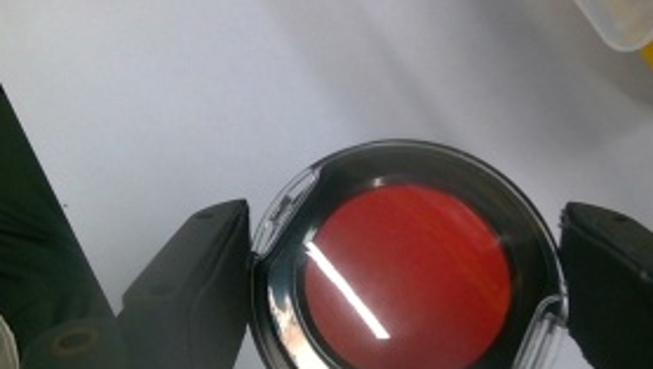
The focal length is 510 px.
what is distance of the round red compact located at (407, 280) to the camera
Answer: About 86 millimeters.
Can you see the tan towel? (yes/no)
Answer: No.
